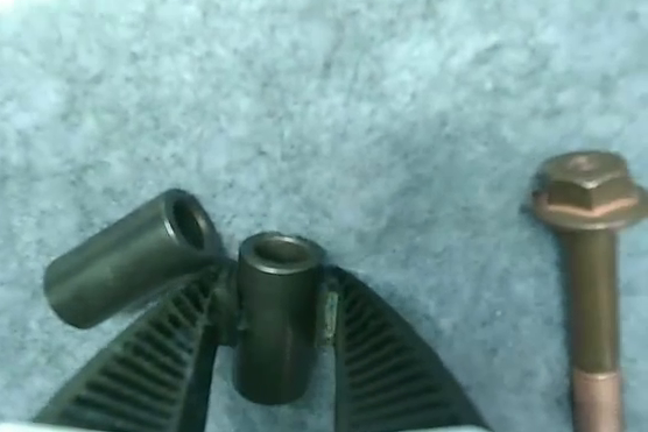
Estimate the actual length of the dark sleeve. In cm, please.
Answer:
3.5 cm
open gripper how much for the dark sleeve? In cm, please.
Answer:
1.8 cm
Tell me how far into the scene the bolt sits, measured from the camera. In cm, please.
Answer:
10.4 cm
